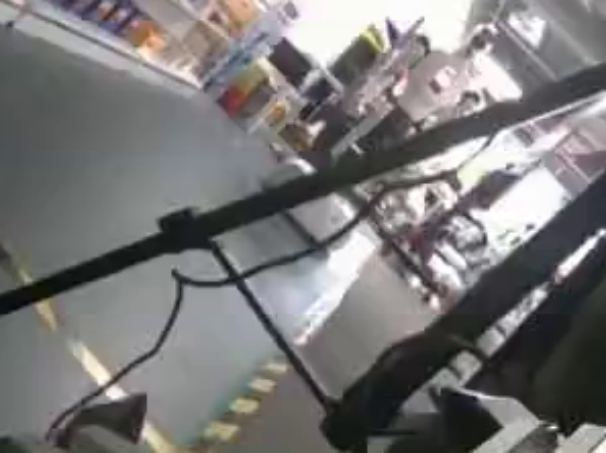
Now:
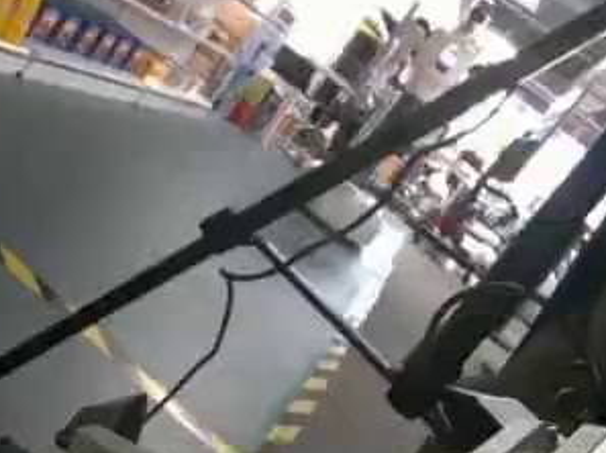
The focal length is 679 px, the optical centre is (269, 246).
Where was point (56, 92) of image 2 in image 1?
[45, 49]
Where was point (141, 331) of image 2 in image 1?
[93, 307]
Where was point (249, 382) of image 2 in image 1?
[194, 374]
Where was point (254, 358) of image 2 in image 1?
[202, 349]
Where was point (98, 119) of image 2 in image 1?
[85, 82]
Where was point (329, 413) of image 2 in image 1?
[269, 415]
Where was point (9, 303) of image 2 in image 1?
out of view
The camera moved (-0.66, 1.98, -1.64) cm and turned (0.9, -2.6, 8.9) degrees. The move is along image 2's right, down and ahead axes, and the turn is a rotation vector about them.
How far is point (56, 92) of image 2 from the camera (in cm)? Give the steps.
Match in image 1: (45, 49)
Lens distortion: small
Without the rotation = (45, 49) rotated by (-0.9, 2.6, -8.9) degrees = (53, 97)
Disparity in y = 97 - 92 = 5 px, too small to triangulate
Estimated depth ≈ 276.6 cm
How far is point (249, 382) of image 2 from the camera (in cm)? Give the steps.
Match in image 1: (194, 374)
Lens distortion: small
Without the rotation = (194, 374) rotated by (-0.9, 2.6, -8.9) degrees = (246, 392)
Disparity in y = 392 - 382 = 10 px
Pixels from centre = 392 - 246 = 146 px
Depth = (focal length × move down - pixels from centre × move ahead) / disparity = (679 × 1.98 - 146 × (-1.64)) / 10 = (1344.42 - (-239.44)) / 10 = 1583.86 / 10 = 158.4 cm
